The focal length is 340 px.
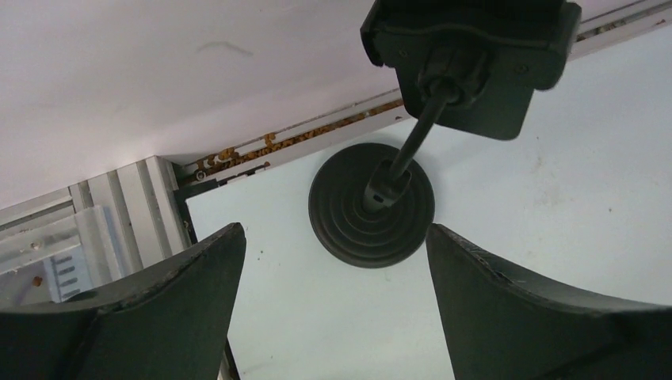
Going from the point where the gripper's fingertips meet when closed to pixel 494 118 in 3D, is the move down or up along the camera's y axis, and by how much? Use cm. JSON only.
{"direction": "up", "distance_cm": 5.6}

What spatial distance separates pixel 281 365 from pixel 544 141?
12.51 inches

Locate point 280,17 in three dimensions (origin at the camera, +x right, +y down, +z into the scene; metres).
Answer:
(-0.034, -0.102, 0.200)

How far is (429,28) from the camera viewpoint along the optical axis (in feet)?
0.445

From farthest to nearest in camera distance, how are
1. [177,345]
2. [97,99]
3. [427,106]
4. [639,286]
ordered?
[639,286]
[97,99]
[427,106]
[177,345]

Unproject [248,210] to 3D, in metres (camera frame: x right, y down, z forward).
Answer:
(-0.084, 0.019, 0.319)

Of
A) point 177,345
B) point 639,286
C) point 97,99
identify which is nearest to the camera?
point 177,345

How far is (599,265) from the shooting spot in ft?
0.993

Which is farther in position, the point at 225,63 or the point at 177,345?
the point at 225,63

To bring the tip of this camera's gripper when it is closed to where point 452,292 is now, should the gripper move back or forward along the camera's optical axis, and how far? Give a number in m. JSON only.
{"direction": "back", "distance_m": 0.033}

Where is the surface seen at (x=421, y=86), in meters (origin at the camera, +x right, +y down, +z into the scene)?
(0.035, -0.044, 0.144)

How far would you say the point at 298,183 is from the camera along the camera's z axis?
1.053ft

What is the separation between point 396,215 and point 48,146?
0.276m

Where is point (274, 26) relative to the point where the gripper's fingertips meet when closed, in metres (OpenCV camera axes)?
(-0.037, -0.118, 0.057)

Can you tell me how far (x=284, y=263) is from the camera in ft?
1.023

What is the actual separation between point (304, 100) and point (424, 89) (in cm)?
19.6

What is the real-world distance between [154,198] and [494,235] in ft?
1.054

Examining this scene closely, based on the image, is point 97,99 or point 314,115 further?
point 314,115

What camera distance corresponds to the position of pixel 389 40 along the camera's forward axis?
0.151m

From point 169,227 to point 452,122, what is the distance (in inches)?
10.46

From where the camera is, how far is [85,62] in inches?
7.16

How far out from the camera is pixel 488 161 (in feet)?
1.043

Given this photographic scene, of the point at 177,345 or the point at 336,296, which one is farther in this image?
the point at 336,296

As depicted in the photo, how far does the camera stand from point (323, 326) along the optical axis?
11.96 inches

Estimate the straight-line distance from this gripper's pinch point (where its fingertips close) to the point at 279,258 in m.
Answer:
0.177

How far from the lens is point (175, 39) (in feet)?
0.617

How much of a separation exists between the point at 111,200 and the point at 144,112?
12.5cm
